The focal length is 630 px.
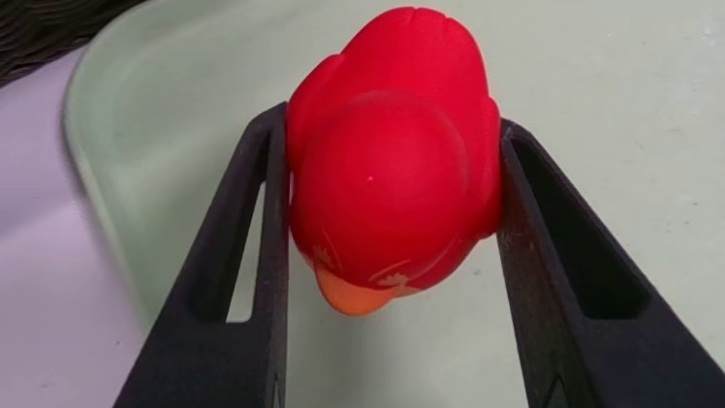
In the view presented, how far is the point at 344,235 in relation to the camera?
11.0 cm

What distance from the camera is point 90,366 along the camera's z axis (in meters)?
0.17

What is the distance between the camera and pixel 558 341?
94 millimetres

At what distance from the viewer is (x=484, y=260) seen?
6.76 inches

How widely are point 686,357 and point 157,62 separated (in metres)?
0.16

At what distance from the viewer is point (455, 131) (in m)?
0.12

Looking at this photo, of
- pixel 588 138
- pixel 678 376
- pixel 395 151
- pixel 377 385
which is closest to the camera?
pixel 678 376

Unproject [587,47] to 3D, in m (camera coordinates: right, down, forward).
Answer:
(0.069, -0.048, 0.192)

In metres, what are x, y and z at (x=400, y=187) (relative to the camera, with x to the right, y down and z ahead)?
(0.006, -0.003, 0.107)

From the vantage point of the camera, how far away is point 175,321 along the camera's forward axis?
9.0 centimetres

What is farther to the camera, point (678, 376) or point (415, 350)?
point (415, 350)

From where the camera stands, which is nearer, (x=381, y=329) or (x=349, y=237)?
(x=349, y=237)

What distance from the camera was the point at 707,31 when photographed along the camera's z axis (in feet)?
0.63

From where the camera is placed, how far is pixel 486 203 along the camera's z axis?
12.0cm

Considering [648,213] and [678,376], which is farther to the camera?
[648,213]

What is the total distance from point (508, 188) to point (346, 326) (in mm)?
66

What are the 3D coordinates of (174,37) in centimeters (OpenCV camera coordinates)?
(-5.9, -5.3, 19.2)

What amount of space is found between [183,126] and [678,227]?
0.470 feet

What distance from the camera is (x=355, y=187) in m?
0.11

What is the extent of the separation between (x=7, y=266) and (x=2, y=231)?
0.01m

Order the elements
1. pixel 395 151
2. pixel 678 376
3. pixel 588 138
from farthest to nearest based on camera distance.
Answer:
pixel 588 138 > pixel 395 151 > pixel 678 376

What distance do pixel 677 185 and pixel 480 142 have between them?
0.09m

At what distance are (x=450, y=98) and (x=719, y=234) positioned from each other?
99 mm
